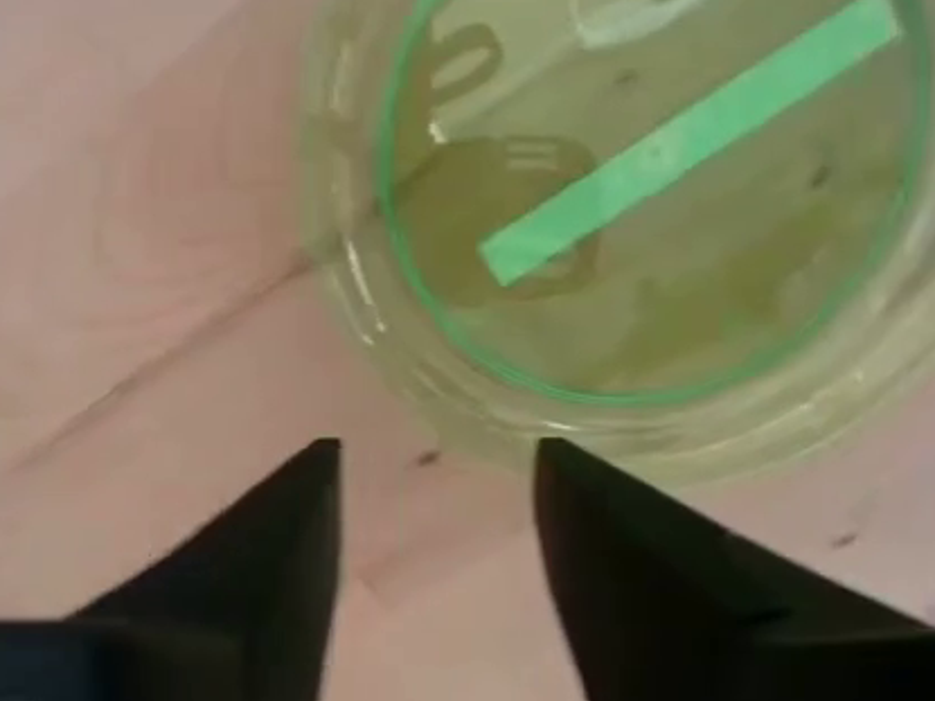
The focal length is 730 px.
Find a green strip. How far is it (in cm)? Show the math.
Pixel: (690, 136)
Endpoints: (492, 267), (891, 9)
Size in the image = sqrt((891 - 492)^2 + (267 - 9)^2) = 475 px
Real size: about 9.6 cm
Distance from the camera = focal length * real size / size in the image = 730 * 9.6 / 475 = 14.8 cm
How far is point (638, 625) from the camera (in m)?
0.074
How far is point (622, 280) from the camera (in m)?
0.164
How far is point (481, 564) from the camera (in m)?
0.187
